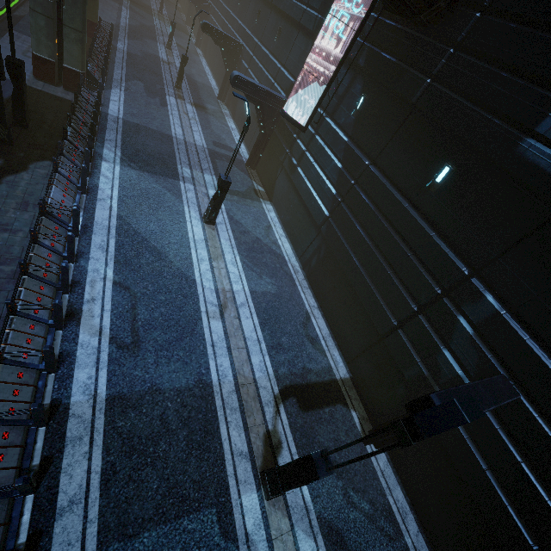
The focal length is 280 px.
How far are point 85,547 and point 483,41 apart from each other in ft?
51.8

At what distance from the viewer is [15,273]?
7805 mm

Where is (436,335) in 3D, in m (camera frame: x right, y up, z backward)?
(5.04, -1.87, -8.59)

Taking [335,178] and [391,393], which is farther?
[335,178]

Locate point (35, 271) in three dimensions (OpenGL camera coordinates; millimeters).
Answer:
(-6493, 105, -7461)

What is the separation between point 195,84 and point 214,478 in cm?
3098

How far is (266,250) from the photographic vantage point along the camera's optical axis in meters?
14.3

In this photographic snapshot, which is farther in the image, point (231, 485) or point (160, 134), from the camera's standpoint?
point (160, 134)

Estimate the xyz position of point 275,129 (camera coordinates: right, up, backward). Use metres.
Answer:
(-0.03, 9.65, -18.22)

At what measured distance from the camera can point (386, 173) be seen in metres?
10.8

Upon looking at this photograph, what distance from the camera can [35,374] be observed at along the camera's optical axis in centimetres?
629

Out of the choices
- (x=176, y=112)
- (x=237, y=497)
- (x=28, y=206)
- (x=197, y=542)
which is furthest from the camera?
(x=176, y=112)

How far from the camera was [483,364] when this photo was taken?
24.4ft

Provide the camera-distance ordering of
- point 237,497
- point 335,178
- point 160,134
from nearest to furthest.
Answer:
1. point 237,497
2. point 335,178
3. point 160,134

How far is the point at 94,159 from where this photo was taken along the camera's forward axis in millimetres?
12531

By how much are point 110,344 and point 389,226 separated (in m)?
10.0

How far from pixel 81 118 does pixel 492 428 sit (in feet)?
64.8

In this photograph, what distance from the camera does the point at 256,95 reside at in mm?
16250

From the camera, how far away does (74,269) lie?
8719mm

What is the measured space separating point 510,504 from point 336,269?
888 centimetres

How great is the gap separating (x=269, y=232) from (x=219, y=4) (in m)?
33.1

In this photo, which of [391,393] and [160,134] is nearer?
[391,393]

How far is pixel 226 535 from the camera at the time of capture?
20.7ft
